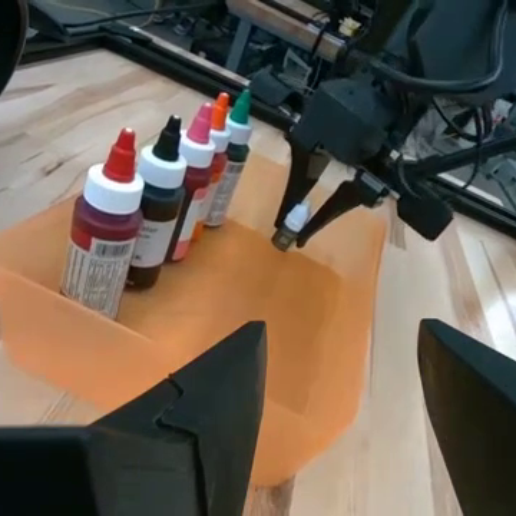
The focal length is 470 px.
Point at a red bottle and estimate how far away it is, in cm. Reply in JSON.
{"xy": [102, 232], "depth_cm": 23.7}
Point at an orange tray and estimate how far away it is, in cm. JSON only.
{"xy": [36, 294], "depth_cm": 20.5}
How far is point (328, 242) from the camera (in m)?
0.441
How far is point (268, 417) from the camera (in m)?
0.208
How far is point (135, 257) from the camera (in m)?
0.298
